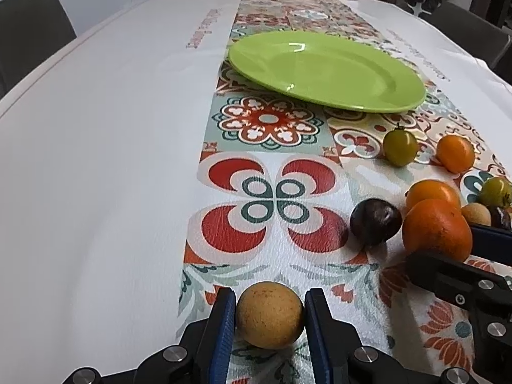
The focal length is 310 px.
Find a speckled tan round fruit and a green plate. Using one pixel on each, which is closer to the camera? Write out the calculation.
Speckled tan round fruit: pixel (269, 315), depth ~ 10.8 cm
Green plate: pixel (313, 66), depth ~ 31.9 cm
Comparison: 10.8 < 31.9
Answer: speckled tan round fruit
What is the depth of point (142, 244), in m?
0.157
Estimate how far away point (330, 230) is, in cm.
17.5
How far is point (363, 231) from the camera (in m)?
0.160
